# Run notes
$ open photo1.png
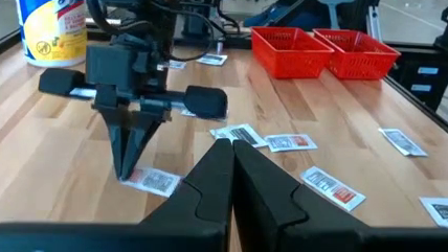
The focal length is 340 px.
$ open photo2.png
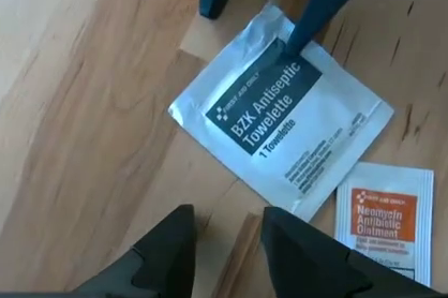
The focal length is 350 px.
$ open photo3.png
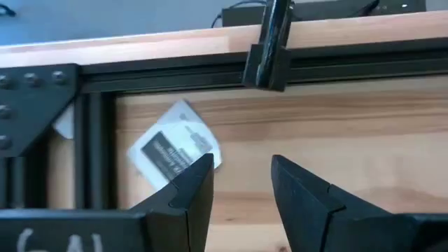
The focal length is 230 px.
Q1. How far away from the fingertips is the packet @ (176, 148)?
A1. around 6.1 centimetres

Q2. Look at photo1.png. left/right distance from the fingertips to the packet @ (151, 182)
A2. 6.7 centimetres left

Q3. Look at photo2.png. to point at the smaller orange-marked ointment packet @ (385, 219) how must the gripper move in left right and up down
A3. 4.6 centimetres right, 0.3 centimetres up

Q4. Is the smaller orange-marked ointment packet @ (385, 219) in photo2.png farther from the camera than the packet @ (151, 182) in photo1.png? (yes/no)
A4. no

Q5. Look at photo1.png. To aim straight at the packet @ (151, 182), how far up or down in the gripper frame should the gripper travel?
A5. 14.1 centimetres down

